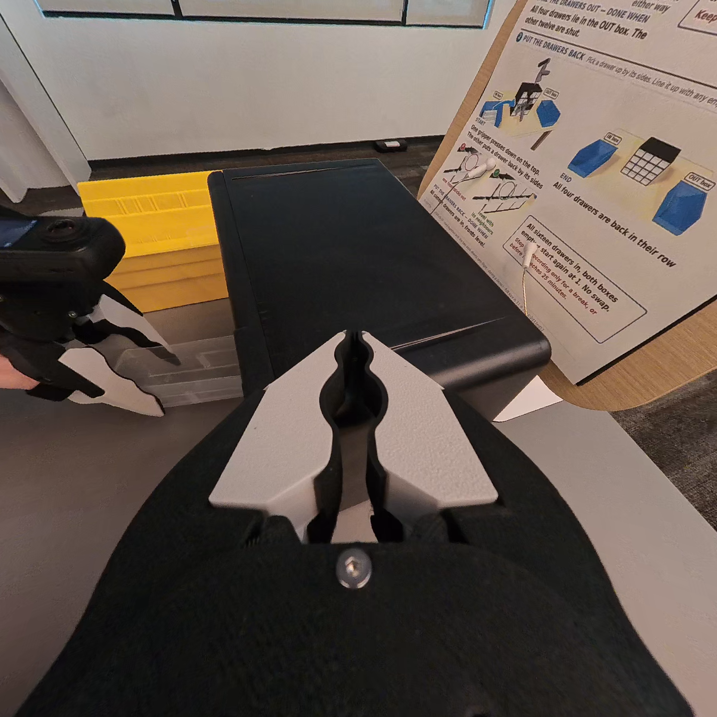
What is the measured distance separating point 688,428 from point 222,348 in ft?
5.613

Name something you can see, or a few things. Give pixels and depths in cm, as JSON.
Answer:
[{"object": "drawer", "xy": [201, 368], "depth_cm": 33.7}, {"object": "leaning instruction board", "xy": [582, 174], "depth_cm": 23.5}, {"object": "grey table", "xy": [77, 485], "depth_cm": 30.3}, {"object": "yellow bin", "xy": [155, 217], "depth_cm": 51.7}]

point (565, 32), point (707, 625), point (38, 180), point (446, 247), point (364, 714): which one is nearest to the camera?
point (364, 714)

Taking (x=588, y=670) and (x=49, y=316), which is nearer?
(x=588, y=670)

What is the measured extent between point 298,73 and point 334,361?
301.8cm

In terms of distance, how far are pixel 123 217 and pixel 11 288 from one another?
0.382 meters

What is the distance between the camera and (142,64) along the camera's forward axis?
75.96 inches

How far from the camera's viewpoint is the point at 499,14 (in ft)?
7.736

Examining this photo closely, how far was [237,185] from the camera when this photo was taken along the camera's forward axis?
0.248 m

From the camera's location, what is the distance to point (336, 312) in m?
0.169

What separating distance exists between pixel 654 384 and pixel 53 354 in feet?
1.398

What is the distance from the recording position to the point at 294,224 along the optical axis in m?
0.219

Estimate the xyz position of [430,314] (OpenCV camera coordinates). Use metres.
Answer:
(0.041, -0.025, 0.173)

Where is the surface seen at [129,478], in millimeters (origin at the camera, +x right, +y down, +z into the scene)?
(-237, 124, 310)

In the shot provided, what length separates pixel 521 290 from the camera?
27.4cm

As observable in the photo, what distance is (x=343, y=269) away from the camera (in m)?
0.192

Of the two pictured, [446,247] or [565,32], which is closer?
[446,247]

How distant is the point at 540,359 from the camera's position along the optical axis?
0.167m
